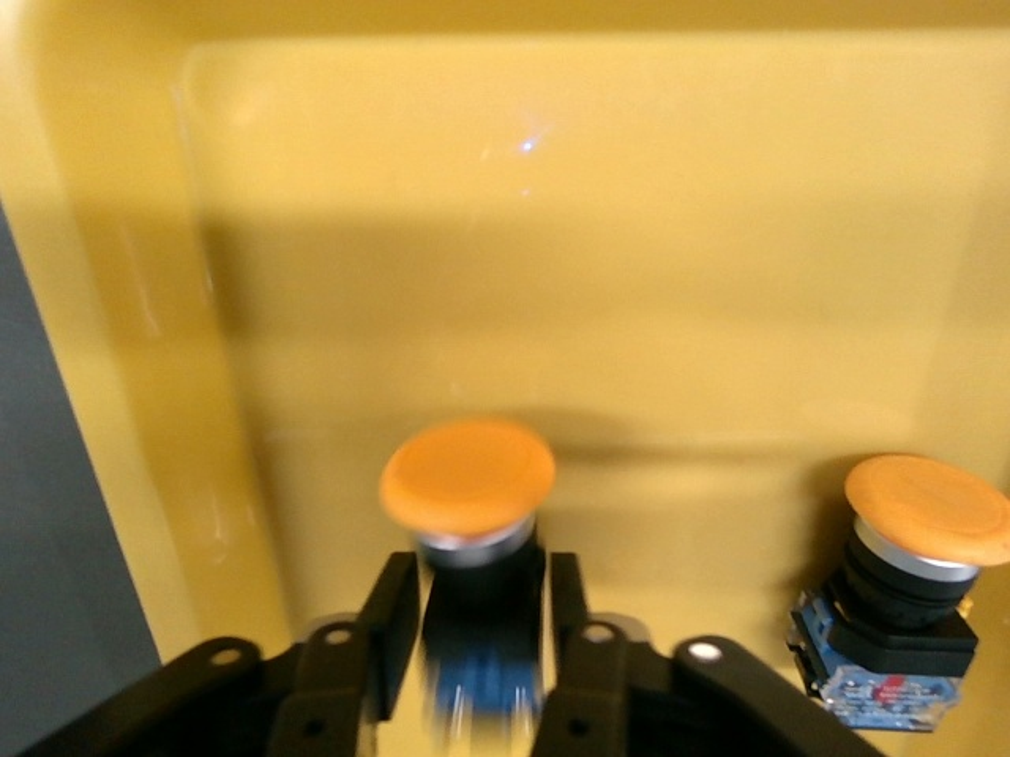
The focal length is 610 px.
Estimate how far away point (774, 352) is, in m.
0.160
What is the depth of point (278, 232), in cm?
15.2
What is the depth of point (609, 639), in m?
0.115
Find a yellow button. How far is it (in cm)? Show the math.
Position in the image: (471, 477)
Endpoints: (382, 499), (551, 457)
Span in the image = sqrt((551 - 382)**2 + (499 - 457)**2) = 174 px
Actual span ~ 3.8 cm
Distance = focal length * actual span / span in the image = 610 * 3.8 / 174 = 13.3 cm
